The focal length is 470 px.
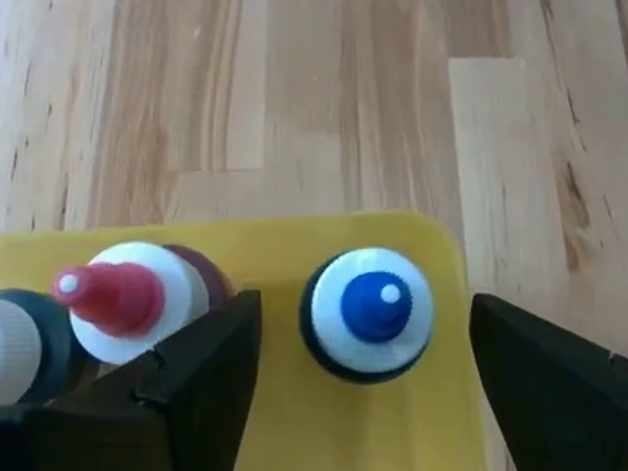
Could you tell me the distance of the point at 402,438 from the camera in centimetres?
18.2

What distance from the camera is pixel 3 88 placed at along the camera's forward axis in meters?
0.23

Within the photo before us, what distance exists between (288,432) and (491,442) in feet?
0.26

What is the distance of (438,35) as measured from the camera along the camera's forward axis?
22.6 cm

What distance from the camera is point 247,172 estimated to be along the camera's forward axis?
212 mm

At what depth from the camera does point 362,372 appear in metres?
0.10

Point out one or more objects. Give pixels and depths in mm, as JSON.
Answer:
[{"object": "blue-tipped bottle", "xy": [370, 311], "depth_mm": 88}]

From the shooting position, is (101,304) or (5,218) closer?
(101,304)

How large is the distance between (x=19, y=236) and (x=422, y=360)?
0.592 feet

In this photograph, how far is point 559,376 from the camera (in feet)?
0.24

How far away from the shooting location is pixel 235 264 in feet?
0.66

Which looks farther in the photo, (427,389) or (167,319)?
(427,389)

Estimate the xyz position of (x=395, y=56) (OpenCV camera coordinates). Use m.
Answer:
(0.040, -0.086, 0.224)

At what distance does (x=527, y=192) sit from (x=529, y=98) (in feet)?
0.15

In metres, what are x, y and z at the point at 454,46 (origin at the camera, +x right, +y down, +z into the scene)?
(0.069, -0.092, 0.225)

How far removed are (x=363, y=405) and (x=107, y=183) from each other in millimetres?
147

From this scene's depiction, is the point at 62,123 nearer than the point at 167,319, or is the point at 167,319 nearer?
the point at 167,319

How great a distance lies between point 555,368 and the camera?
73 millimetres
